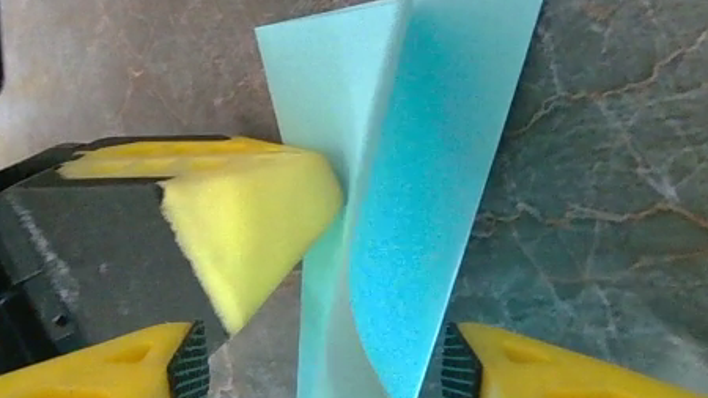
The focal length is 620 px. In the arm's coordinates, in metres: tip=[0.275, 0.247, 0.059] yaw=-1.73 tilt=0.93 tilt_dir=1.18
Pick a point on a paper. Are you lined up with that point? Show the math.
Paper: pixel (397, 87)
Going straight down, the gripper lands at: (498, 269)
Gap right in the picture ≈ -0.025 m
Gap up in the picture ≈ 0.032 m
Picture right, in the arm's axes = (cos(yaw), sin(yaw)) = (cos(-1.73), sin(-1.73)) = (-0.159, -0.987)
Picture up, in the arm's axes = (-sin(yaw), cos(yaw)) = (0.987, -0.159)
Move = gap right × picture right + gap up × picture up = -0.025 × (-0.159, -0.987) + 0.032 × (0.987, -0.159) = (0.036, 0.020) m
Goal = tip + move = (0.275, 0.247) + (0.036, 0.020) = (0.311, 0.267) m
Distance to move = √(0.036² + 0.020²) = 0.041 m
Lined up (within 0.02 m)? 0.041 ≥ 0.02, so no
